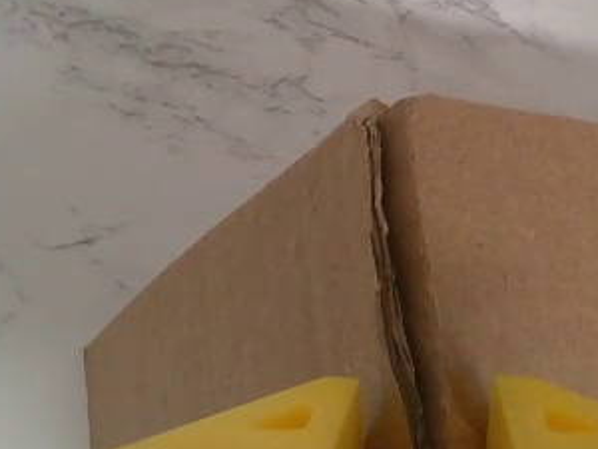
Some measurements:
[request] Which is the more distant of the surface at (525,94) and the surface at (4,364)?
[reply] The surface at (525,94)
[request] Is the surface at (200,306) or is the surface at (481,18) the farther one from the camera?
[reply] The surface at (481,18)
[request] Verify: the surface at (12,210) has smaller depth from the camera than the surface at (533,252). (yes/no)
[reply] No
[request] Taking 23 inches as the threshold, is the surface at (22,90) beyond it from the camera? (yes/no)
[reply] No
